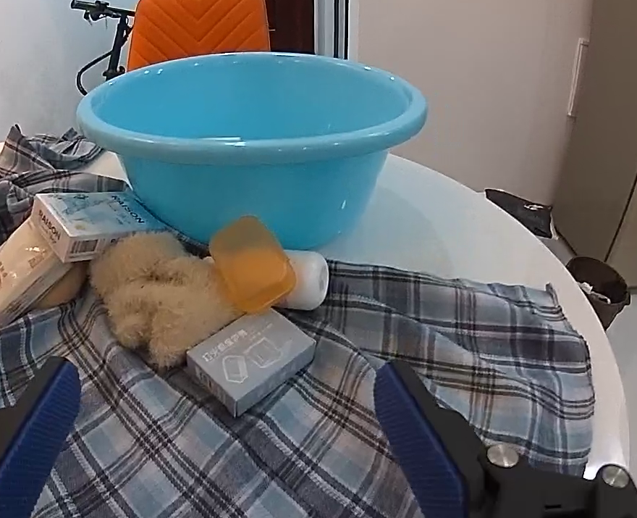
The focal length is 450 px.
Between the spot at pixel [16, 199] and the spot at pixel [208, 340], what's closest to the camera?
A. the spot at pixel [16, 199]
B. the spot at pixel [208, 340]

B

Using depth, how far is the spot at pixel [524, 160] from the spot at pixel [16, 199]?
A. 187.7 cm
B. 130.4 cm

A

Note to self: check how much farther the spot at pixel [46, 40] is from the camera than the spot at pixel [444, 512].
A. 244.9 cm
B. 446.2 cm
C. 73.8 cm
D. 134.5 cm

D

